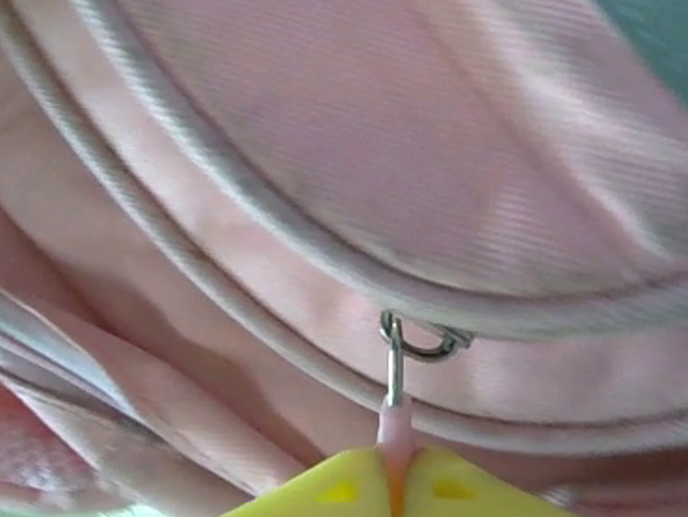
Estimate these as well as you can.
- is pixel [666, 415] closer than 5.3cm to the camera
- No.
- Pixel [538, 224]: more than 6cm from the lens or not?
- Yes.
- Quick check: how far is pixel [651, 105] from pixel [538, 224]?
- 2.0cm.
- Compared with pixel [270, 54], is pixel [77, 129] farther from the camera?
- Yes.
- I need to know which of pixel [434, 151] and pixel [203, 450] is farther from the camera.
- Pixel [203, 450].
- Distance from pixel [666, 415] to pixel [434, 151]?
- 5.7cm.
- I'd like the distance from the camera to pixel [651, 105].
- 8.6cm.
